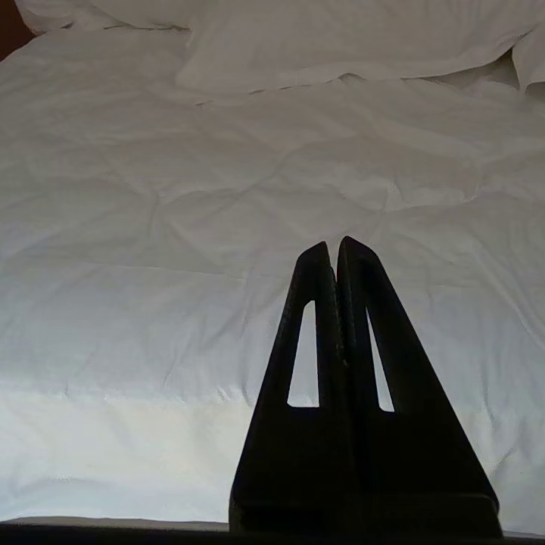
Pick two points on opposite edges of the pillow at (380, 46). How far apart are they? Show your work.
True size: about 59.2 cm
Edge pixels: (189, 46), (512, 46)
Size in the image = 512 - 189 = 323 px
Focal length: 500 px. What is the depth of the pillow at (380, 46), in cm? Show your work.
Distance from the camera = focal length * true size / size in the image = 500 * 59.2 / 323 = 91.6 cm
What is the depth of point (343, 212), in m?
0.643
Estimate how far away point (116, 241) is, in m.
0.614
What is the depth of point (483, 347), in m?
0.493
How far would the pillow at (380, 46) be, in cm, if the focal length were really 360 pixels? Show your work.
Distance from the camera = focal length * true size / size in the image = 360 * 59.2 / 323 = 66.0 cm
